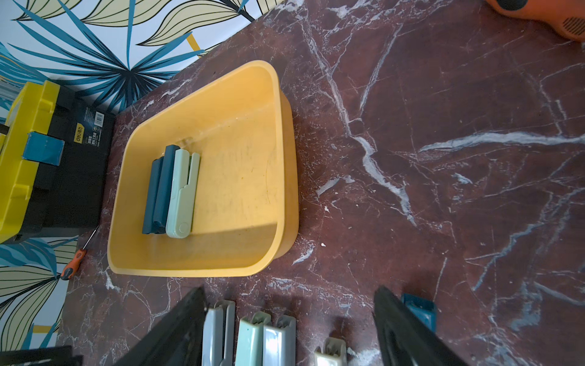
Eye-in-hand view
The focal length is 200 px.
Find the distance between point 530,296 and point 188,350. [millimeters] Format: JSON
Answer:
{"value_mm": 246}
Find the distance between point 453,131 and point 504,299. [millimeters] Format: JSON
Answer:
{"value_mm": 144}
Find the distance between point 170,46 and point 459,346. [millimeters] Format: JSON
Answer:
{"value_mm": 677}
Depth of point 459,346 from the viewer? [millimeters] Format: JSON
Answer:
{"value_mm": 175}
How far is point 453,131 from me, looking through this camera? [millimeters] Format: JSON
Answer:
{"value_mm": 210}
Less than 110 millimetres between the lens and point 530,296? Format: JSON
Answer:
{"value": false}
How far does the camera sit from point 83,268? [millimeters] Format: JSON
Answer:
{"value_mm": 534}
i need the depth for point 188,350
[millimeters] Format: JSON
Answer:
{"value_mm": 82}
